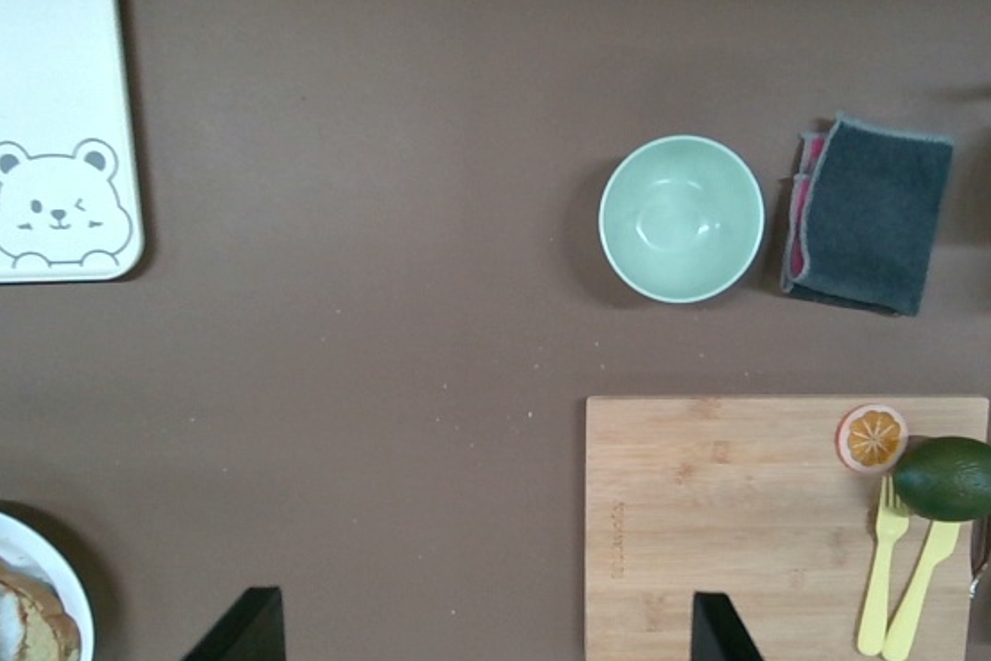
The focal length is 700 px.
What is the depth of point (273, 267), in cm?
56.8
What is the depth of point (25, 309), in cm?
57.5
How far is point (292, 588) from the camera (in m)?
0.609
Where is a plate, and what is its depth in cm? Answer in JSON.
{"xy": [0, 532], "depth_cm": 57.3}
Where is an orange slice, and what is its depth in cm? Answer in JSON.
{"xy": [871, 432], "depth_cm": 56.3}
